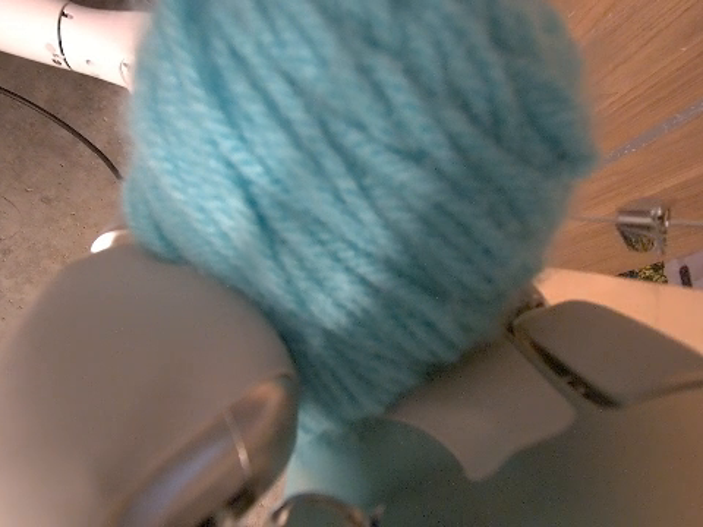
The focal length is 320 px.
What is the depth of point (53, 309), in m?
0.058
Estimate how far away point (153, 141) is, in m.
0.061
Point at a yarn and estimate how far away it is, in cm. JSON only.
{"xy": [365, 151], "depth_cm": 5.5}
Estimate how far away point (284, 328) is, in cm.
6.3
